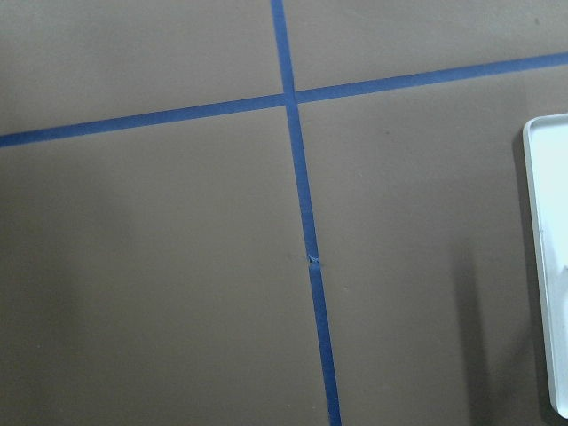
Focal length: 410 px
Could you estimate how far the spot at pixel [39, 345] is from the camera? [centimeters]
Around 34 centimeters.
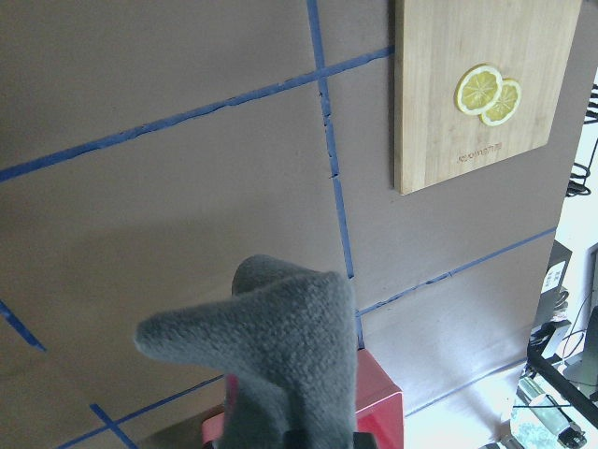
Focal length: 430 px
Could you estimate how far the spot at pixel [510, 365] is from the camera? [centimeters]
Around 102 centimeters.
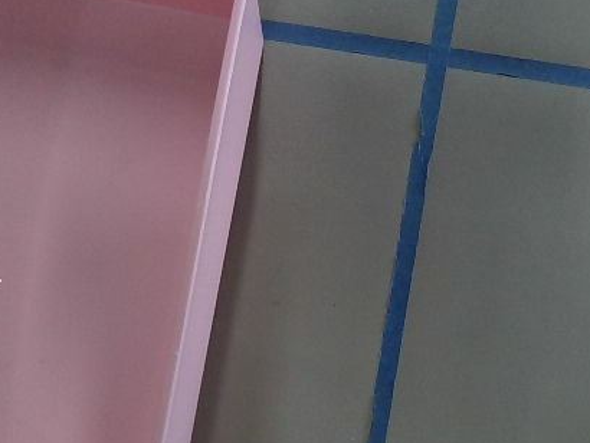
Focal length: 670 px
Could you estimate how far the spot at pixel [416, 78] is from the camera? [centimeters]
Around 34 centimeters.
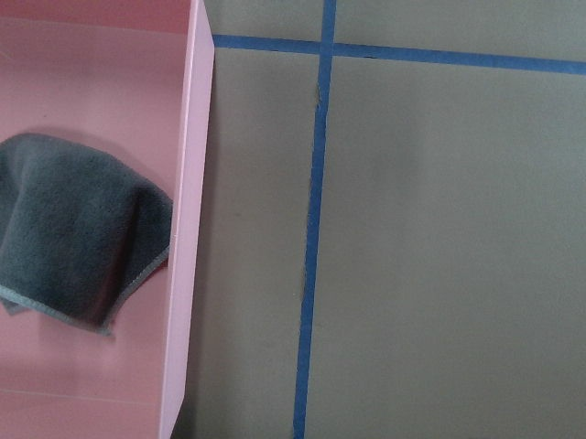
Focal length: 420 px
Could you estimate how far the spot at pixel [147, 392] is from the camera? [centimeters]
Around 35 centimeters.
